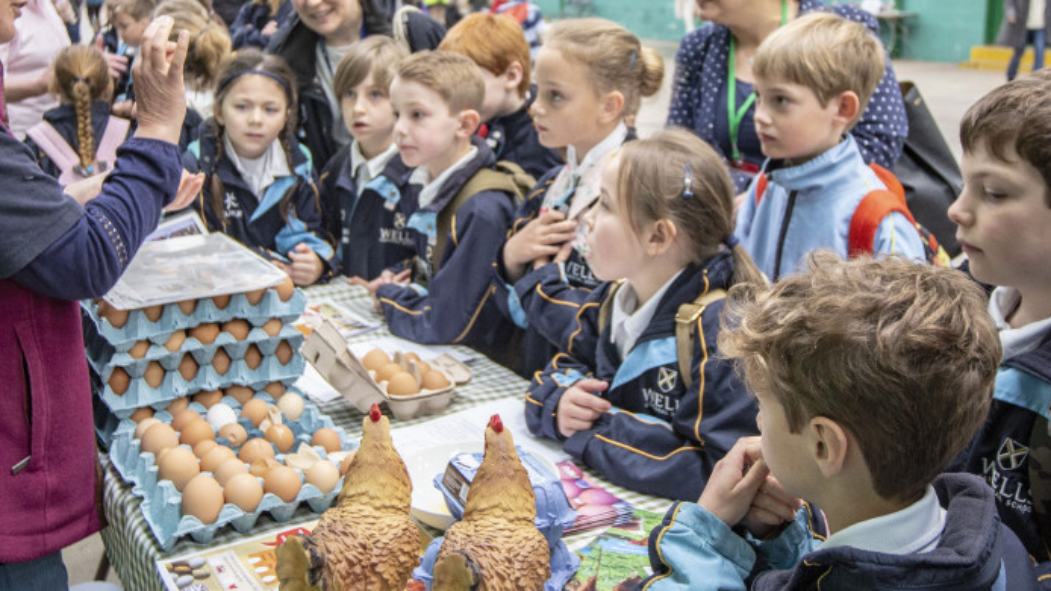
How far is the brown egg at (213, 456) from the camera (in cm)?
158.8
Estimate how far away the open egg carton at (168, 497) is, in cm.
157.5
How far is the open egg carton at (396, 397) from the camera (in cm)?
194.2
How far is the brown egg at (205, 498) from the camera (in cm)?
147.9
